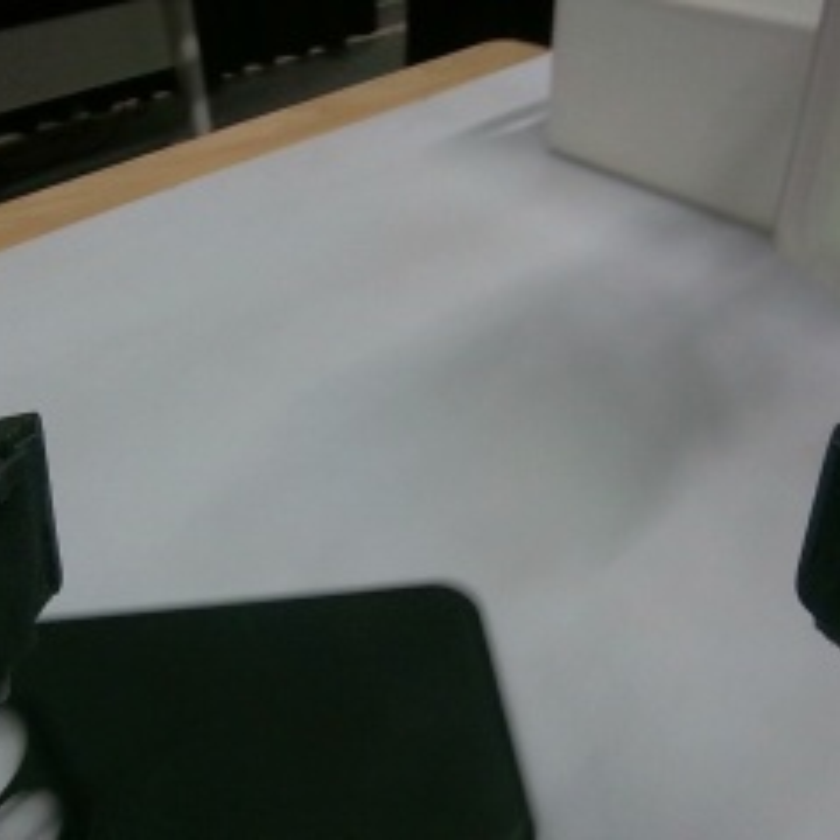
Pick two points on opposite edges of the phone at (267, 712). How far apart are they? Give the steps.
True size ≈ 11.9 cm
Endpoints: (22, 712), (502, 712)
Apparent size = 502 − 22 = 480 px
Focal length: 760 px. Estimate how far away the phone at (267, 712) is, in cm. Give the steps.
Distance from the camera = focal length × true size ÷ apparent size = 760 × 11.9 ÷ 480 = 18.8 cm
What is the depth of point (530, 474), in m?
0.259
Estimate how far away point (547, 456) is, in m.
0.264
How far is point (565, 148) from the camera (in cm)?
43.7
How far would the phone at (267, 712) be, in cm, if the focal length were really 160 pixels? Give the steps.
Distance from the camera = focal length × true size ÷ apparent size = 160 × 11.9 ÷ 480 = 4.0 cm
